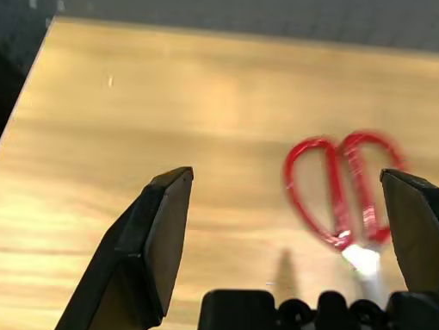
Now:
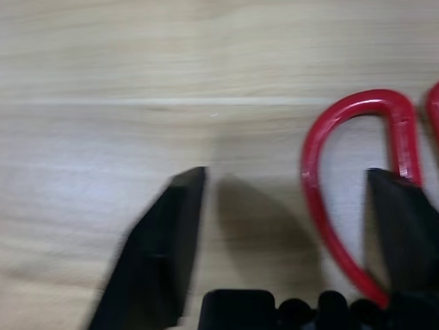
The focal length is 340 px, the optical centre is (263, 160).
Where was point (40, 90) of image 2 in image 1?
[131, 134]
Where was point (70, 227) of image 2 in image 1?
hidden
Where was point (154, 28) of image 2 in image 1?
[203, 108]
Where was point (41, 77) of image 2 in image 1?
[133, 126]
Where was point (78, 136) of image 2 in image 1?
[154, 161]
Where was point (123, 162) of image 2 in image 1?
hidden
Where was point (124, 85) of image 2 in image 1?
[184, 136]
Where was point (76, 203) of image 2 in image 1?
hidden
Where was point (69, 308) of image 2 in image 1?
hidden
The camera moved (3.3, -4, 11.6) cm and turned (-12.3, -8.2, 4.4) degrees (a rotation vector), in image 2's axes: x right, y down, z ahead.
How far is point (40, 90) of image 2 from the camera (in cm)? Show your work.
Same point in image 1: (131, 134)
Lens distortion: small
Corrected for the turn = (131, 134) rotated by (12.3, 8.2, -4.4) degrees = (176, 70)
Parallax in x = 176 - 40 = 136 px
Pixels from centre = 176 - 263 = -87 px
Depth = (focal length * move right - pixels from centre * move ahead) / parallax = (340 * 3.3 - (-87) * 11.6) / 136 = (1122 - (-1009.2)) / 136 = 2131.2 / 136 = 15.7 cm
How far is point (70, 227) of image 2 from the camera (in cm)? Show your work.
Same point in image 1: hidden, so can't triangulate
Estimated depth ≈ 14.0 cm
